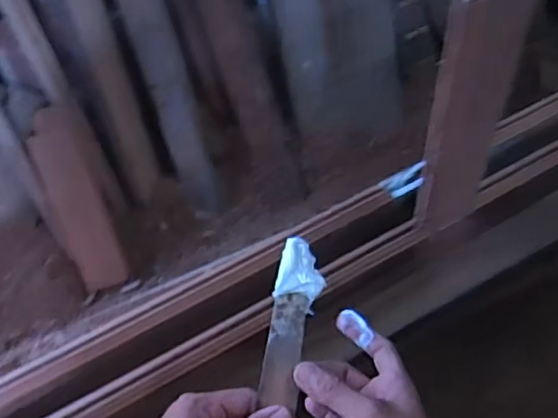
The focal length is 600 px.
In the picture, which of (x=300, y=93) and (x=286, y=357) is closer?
(x=286, y=357)

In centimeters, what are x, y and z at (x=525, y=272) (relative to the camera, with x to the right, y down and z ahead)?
(60.4, 15.6, 146.2)

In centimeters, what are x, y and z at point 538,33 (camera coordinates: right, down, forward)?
(74.2, -50.1, 170.1)

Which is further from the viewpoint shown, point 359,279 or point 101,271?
point 101,271

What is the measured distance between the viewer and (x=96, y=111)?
1.291m

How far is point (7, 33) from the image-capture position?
3.947 ft

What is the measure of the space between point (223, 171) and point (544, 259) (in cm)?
81.6

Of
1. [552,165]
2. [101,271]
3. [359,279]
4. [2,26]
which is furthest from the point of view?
[101,271]

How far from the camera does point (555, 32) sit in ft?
6.243

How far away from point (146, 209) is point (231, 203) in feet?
0.661

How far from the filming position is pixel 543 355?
1.461 m

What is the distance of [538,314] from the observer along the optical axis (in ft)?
4.814

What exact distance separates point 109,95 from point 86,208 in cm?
25.5

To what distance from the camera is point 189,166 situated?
1362 millimetres

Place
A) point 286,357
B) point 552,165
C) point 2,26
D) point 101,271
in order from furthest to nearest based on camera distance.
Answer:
point 101,271 → point 2,26 → point 552,165 → point 286,357

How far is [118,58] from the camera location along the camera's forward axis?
4.175ft

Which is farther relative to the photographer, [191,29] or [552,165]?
[191,29]

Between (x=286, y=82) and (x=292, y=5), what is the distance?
16.9 cm

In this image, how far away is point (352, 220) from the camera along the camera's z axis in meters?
0.820

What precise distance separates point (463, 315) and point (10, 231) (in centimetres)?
107.2

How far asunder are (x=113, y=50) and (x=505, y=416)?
1.226 meters

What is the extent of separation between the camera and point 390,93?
4.826 feet

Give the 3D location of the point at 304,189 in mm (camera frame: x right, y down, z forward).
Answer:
(62, -48, 1471)
